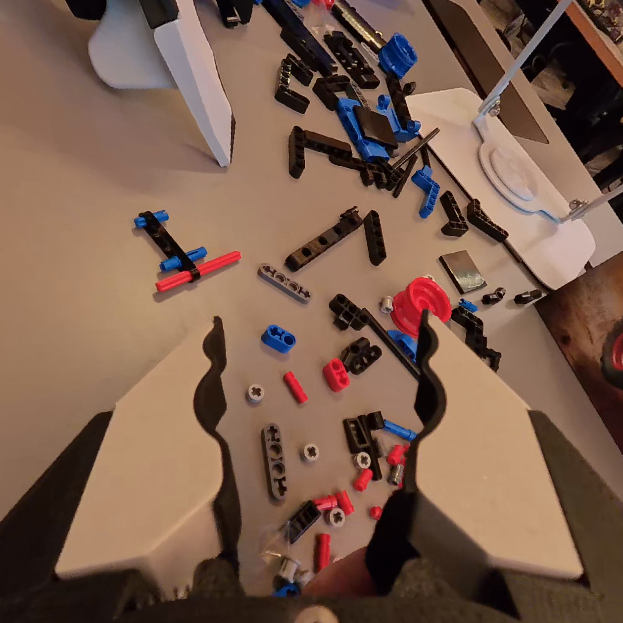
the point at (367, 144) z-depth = 0.306 m
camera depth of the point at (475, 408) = 0.087 m
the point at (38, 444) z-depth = 0.130 m
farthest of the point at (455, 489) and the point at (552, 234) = The point at (552, 234)
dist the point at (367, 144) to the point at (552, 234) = 0.218 m
